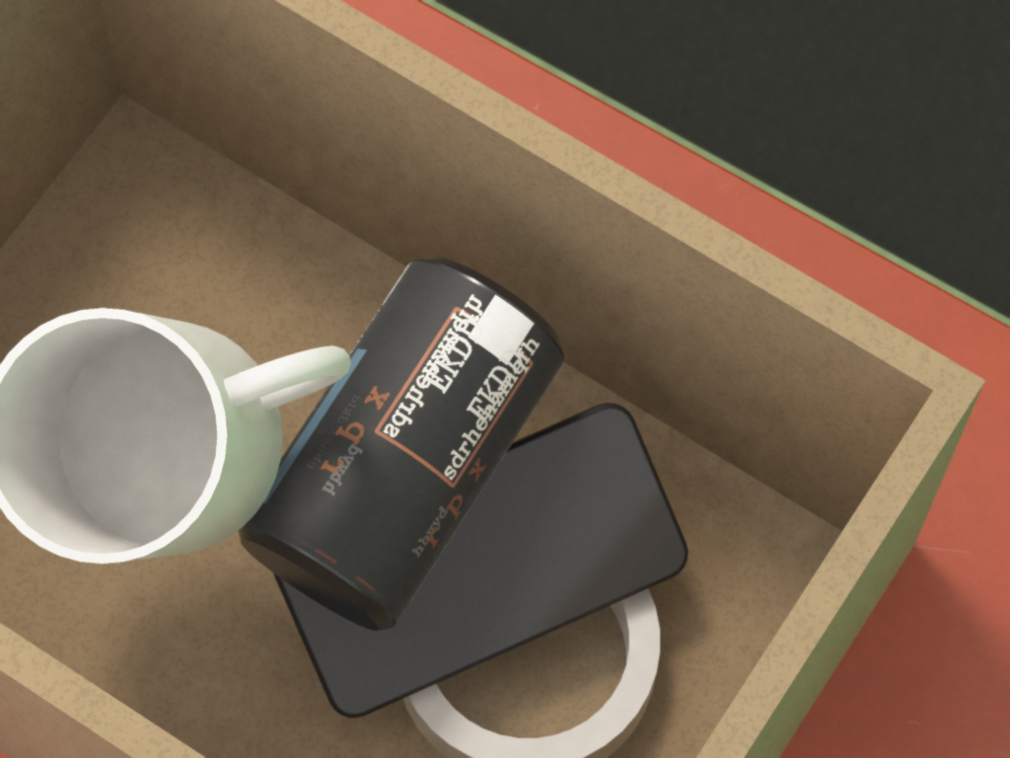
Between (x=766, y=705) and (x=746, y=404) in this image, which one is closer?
(x=766, y=705)

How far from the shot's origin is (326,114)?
1103 millimetres

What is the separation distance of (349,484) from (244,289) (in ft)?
0.590

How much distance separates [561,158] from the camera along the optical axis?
1.021 meters

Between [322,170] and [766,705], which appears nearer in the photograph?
[766,705]

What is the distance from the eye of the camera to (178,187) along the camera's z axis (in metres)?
1.200

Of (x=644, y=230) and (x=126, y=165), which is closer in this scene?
(x=644, y=230)

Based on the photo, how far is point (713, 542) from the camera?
1.146 meters

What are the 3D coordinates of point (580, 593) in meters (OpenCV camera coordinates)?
(0.028, 0.079, 1.098)

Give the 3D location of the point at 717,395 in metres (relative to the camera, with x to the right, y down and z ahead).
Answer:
(0.079, 0.006, 1.107)

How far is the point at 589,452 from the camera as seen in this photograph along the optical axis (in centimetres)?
109.6

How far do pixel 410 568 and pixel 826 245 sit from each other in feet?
0.842

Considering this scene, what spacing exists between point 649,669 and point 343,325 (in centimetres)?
19.0

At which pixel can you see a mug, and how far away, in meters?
(142, 433), 1.039 meters

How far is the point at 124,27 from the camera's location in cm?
115.0

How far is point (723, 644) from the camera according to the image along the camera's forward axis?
1.131 meters

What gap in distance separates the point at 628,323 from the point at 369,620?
0.497 ft

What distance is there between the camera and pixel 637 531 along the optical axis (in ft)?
3.608
